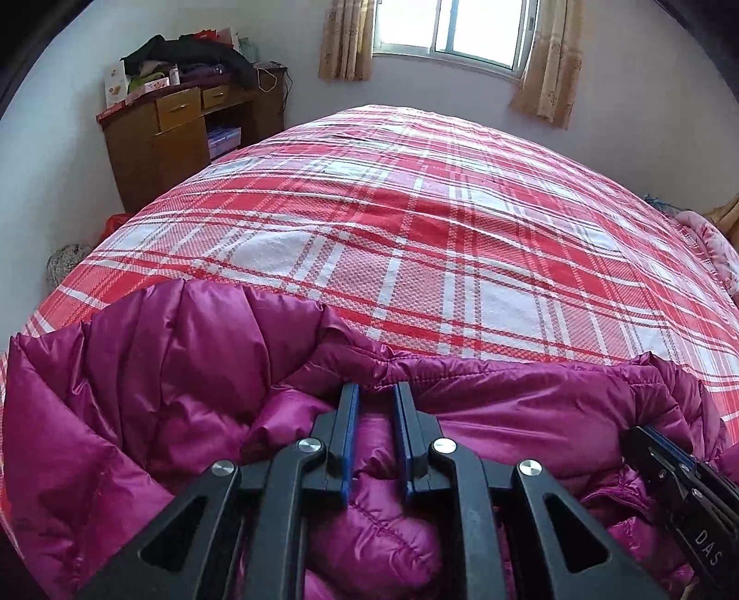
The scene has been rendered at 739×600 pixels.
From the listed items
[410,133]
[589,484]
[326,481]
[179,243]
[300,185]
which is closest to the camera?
[326,481]

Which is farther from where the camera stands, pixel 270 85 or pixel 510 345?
pixel 270 85

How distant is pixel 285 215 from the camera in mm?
216

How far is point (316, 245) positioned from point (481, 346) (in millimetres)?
127

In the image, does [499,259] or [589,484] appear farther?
[499,259]

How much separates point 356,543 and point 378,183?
11.57 inches

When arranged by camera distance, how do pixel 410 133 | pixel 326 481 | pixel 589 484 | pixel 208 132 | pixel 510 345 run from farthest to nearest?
1. pixel 208 132
2. pixel 410 133
3. pixel 510 345
4. pixel 589 484
5. pixel 326 481

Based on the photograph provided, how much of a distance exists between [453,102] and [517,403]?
76.03 inches

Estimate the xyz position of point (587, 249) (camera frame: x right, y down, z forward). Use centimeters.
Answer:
(24.9, -8.0, 25.3)

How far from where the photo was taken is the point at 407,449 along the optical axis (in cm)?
7.9

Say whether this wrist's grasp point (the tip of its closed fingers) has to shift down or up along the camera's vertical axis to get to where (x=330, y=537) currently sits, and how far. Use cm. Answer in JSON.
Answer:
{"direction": "down", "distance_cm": 3.1}

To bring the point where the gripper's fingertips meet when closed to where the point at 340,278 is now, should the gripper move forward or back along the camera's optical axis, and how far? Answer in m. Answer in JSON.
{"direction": "forward", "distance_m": 0.040}

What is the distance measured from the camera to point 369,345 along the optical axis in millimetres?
123

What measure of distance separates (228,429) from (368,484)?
5.6cm

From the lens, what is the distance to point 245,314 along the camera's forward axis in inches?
4.36

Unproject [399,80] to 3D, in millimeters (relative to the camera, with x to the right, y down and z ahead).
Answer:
(170, -1518, 1329)

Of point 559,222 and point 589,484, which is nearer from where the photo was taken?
point 589,484

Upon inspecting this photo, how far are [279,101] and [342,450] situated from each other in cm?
220.5

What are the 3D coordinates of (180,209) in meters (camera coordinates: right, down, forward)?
(-0.196, -0.112, 0.226)

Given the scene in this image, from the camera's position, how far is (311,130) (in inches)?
18.09

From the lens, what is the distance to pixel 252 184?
0.258 metres

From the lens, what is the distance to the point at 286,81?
141.7 cm

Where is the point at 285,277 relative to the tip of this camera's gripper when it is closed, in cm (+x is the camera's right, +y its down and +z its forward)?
(-5.3, -6.0, 3.6)

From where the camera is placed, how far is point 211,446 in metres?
0.084

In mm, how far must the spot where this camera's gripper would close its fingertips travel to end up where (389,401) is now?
16

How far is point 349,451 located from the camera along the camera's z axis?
7.8 cm

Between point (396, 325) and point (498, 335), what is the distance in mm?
62
